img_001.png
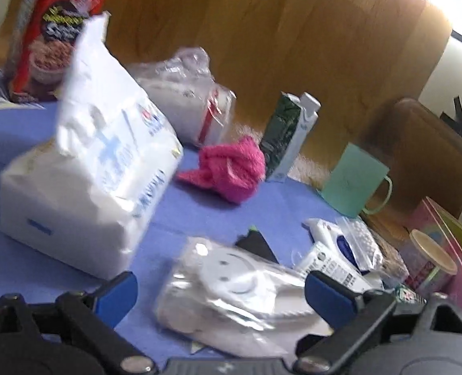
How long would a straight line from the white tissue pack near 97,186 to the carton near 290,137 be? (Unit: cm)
30.8cm
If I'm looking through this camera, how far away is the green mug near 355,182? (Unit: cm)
43.5cm
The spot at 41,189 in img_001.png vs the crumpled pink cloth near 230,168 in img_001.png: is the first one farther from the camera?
nope
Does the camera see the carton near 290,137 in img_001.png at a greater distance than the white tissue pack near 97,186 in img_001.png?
yep
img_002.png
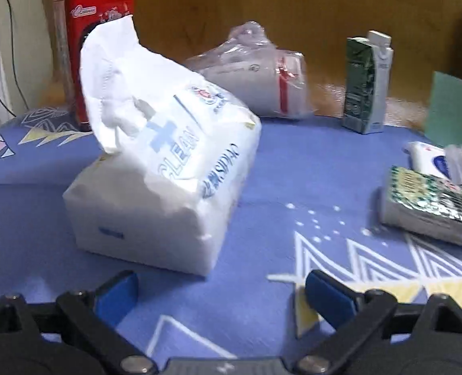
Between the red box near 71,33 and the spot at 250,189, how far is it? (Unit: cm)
27.2cm
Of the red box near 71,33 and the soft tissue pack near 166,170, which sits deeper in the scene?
the red box
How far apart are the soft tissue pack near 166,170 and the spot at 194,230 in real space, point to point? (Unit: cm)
3.1cm
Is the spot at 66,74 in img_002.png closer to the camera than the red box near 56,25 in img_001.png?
nope
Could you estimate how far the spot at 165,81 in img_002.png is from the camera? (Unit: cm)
18.7cm
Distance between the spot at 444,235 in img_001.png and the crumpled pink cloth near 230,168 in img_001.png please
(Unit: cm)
36.5cm
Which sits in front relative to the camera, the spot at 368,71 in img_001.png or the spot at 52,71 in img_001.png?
the spot at 52,71 in img_001.png
